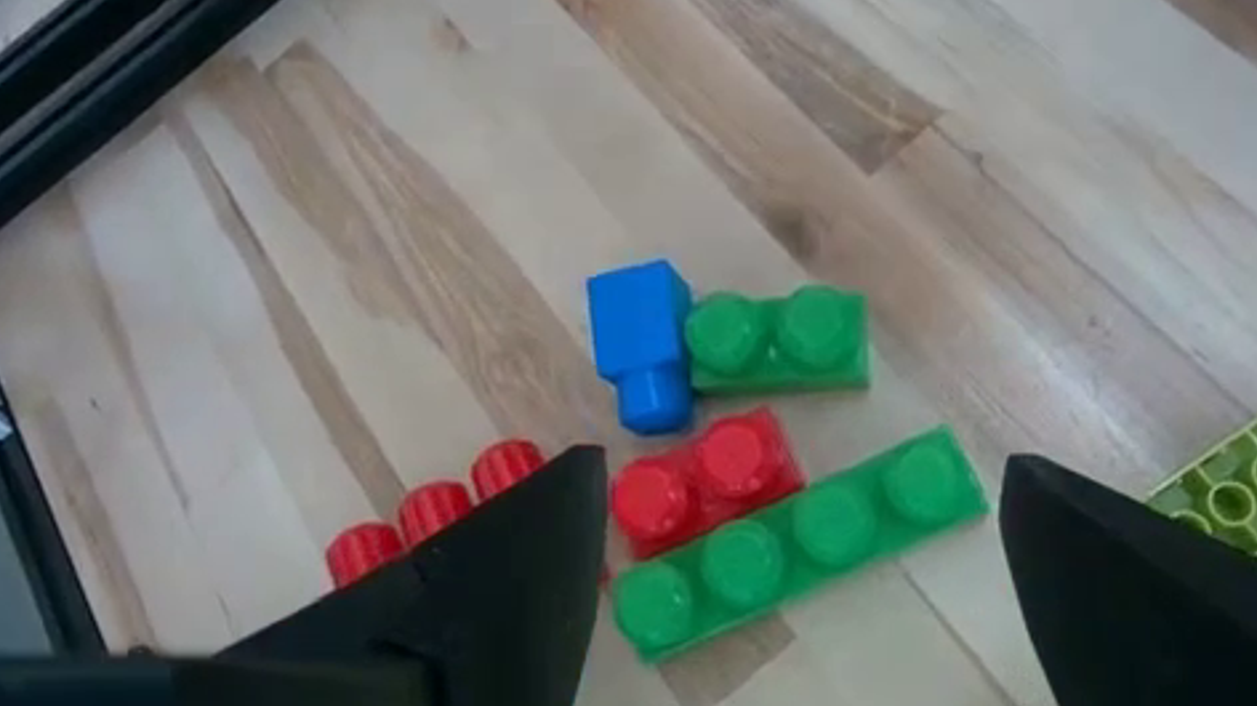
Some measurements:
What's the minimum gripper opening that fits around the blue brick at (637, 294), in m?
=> 0.033
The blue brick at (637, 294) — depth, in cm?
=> 31.1
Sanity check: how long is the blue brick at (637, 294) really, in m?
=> 0.060
